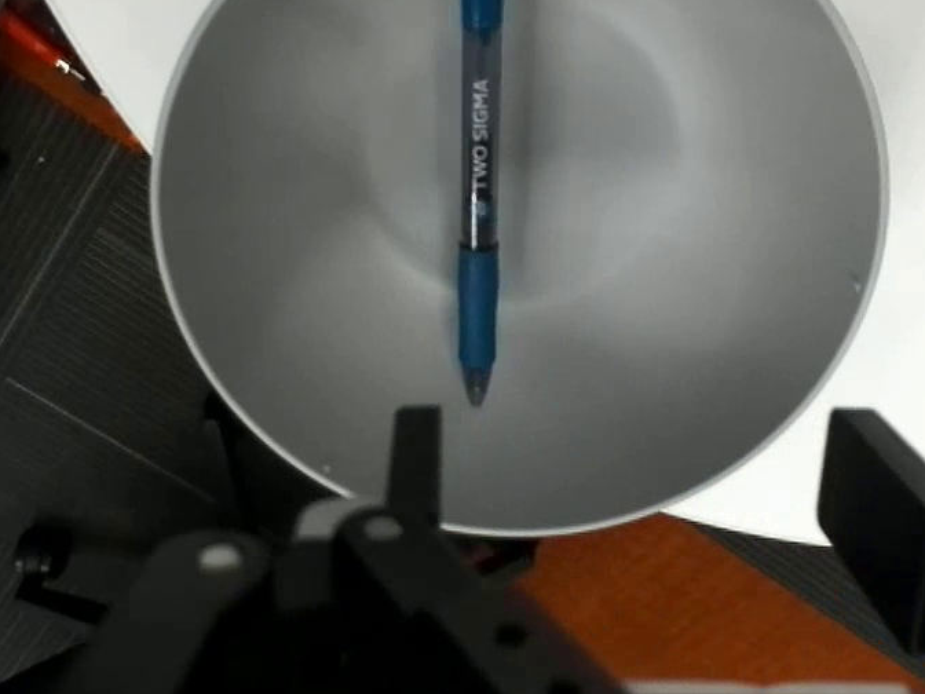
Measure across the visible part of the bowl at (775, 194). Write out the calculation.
Real size ≈ 16.5 cm
Opposite edges: (150, 193), (885, 193)
Size in the image = 885 − 150 = 735 px
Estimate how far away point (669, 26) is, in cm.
27.0
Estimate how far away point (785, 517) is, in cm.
36.7
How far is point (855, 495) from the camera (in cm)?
15.5
